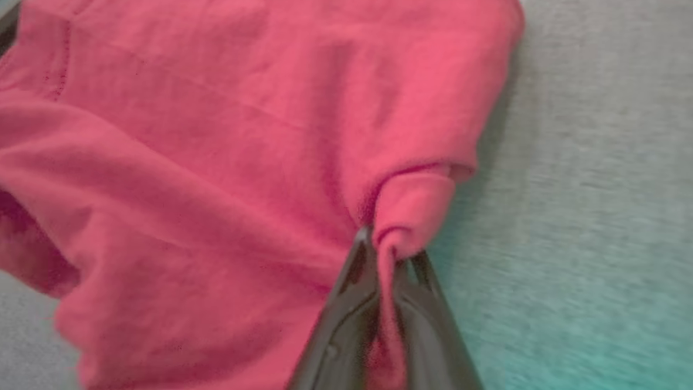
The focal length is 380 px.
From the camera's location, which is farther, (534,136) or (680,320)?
(534,136)

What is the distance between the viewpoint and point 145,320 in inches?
3.98

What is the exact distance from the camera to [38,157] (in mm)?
112

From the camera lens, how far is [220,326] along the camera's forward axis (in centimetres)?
9.9

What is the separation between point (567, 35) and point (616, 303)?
0.307 ft

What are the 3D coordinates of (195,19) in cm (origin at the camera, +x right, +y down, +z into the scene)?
(-4.7, -5.5, 12.5)

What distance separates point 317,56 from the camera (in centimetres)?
11.1

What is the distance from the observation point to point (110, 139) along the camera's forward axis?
0.376 ft

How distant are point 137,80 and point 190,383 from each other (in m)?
0.090

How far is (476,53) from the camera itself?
101 millimetres

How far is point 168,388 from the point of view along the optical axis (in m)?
0.098

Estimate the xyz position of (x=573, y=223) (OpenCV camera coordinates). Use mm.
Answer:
(59, 7, 94)

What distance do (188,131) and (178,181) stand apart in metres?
0.018

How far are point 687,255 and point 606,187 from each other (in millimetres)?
24

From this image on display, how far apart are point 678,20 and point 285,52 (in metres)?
0.125

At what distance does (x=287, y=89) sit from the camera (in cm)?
11.2

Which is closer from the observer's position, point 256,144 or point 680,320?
point 680,320

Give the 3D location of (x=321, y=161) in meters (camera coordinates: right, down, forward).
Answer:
(-0.007, -0.009, 0.105)

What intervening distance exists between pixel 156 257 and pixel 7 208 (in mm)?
58

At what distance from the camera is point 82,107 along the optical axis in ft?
0.415
